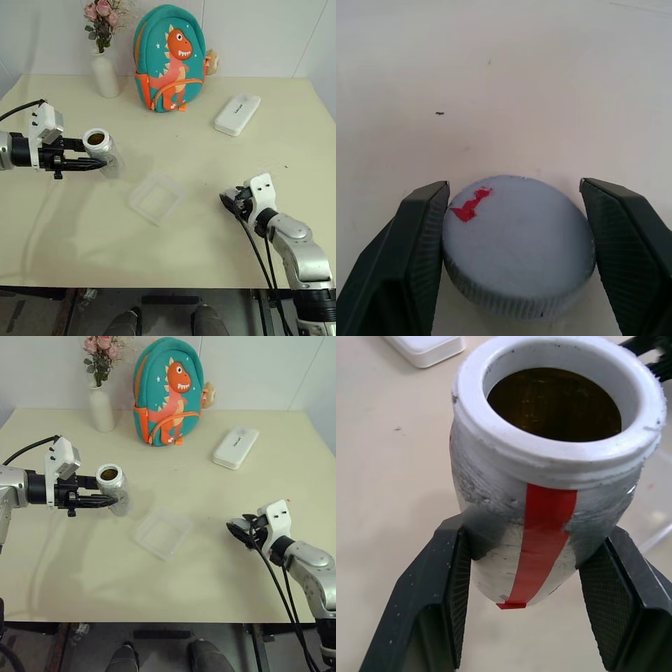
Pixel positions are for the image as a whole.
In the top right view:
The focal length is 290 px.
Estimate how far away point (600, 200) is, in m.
0.08
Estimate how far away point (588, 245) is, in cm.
8.3
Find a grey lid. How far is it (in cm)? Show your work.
Pixel: (516, 253)
Edges: (443, 246), (594, 246)
Size in pixels = 594 - 443 = 151 px
Real size ≈ 4.4 cm
Distance from the camera = focal length × real size / size in pixels = 290 × 4.4 / 151 = 8.5 cm
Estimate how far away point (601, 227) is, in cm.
8.1
